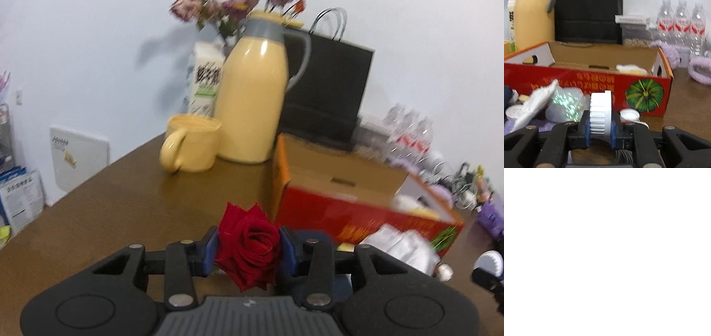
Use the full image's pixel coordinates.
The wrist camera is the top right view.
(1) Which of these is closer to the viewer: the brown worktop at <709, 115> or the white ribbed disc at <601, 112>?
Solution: white ribbed disc
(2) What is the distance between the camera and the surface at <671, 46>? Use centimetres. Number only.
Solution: 48.8
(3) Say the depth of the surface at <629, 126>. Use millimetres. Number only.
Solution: 102
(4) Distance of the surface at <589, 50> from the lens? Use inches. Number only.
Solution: 19.5
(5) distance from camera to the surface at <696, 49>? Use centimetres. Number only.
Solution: 61.1
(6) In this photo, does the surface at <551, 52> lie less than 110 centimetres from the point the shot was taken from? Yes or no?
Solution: yes
